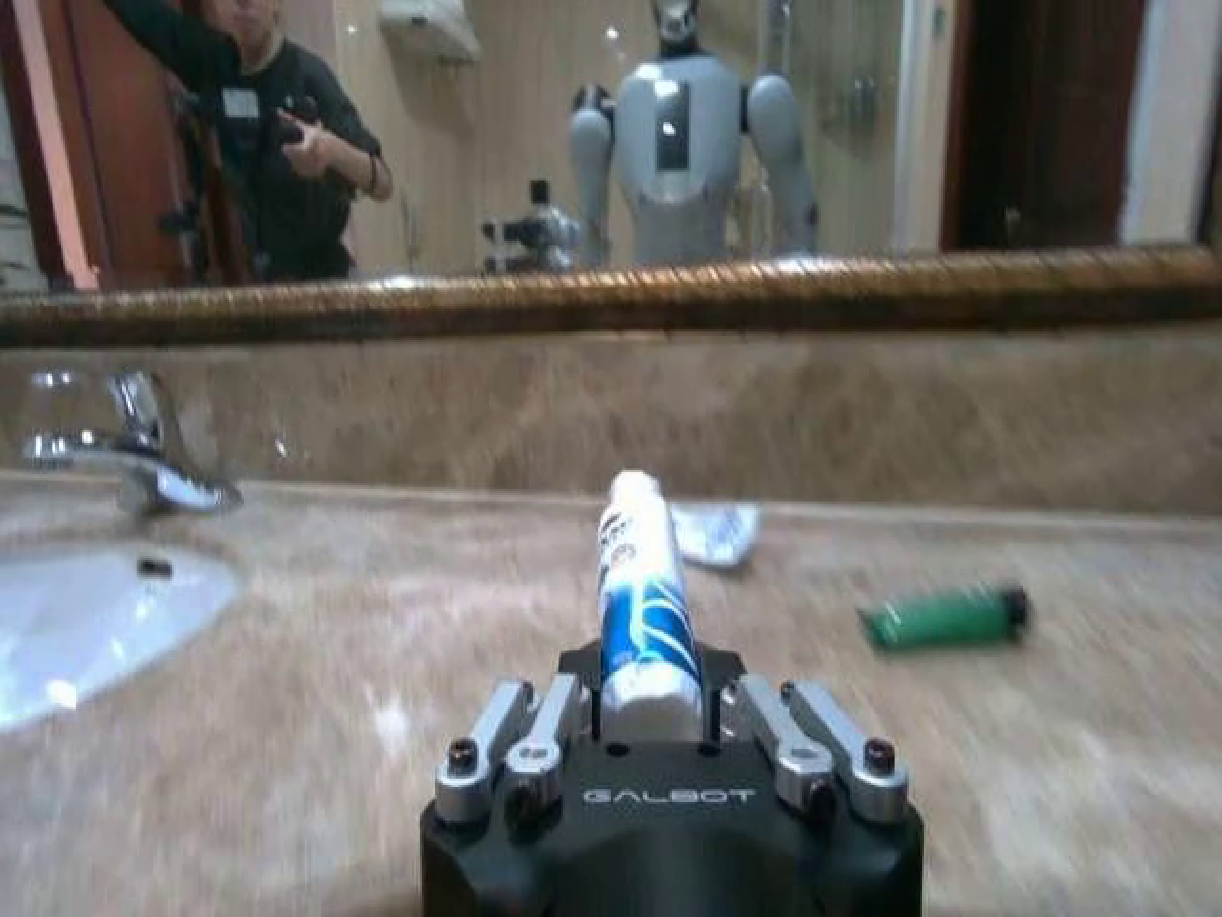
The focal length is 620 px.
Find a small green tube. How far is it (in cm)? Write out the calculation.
Pixel: (969, 616)
Endpoints: (863, 628), (1030, 609)
Apparent size = √((1030 − 863)² + (628 − 609)²) = 168 px
Real size ≈ 10.6 cm
Depth = focal length × real size / apparent size = 620 × 10.6 / 168 = 39.1 cm
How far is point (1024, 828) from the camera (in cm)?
27.4
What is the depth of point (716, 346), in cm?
60.5
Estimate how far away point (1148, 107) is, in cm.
114.9
